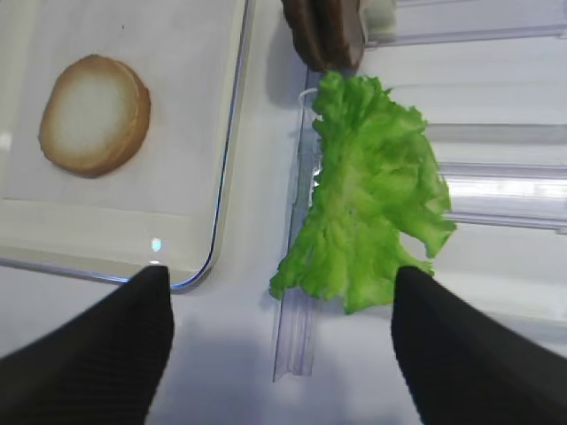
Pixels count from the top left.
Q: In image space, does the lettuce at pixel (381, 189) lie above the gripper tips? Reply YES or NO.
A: YES.
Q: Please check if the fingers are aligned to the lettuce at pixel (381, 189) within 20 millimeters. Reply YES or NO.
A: NO
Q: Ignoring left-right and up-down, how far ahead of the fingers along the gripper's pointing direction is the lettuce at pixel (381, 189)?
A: Approximately 7.8 centimeters.
